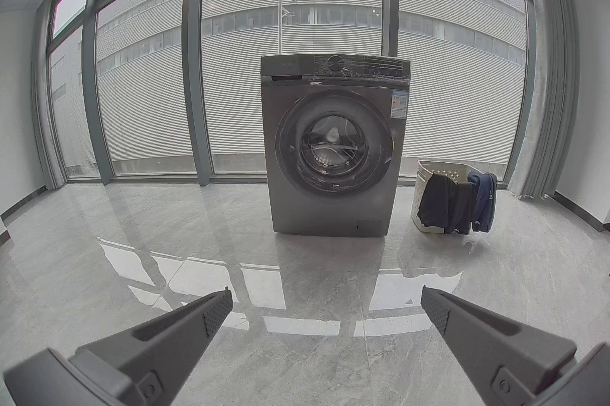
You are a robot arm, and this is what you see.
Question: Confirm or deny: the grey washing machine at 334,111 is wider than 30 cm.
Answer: Yep.

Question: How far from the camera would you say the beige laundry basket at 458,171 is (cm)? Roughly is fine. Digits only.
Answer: 111

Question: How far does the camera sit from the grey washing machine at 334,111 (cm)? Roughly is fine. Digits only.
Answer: 76

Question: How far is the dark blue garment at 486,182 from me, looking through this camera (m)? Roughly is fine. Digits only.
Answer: 0.85

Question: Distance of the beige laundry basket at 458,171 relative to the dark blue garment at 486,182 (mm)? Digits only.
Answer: 269

